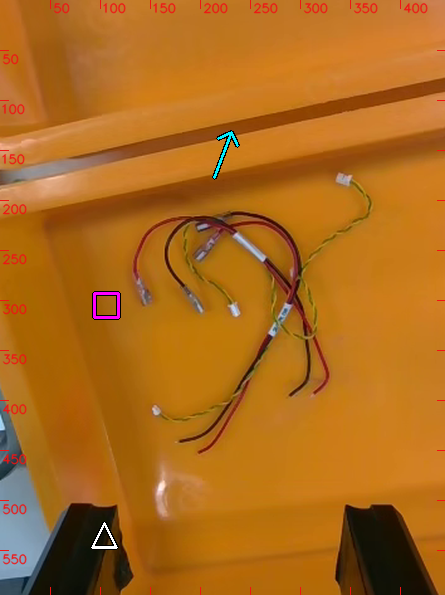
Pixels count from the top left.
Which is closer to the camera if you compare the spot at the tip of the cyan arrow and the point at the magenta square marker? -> the spot at the tip of the cyan arrow
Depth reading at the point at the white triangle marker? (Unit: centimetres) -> 9.5 centimetres
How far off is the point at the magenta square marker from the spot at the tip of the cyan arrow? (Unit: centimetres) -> 14.3 centimetres
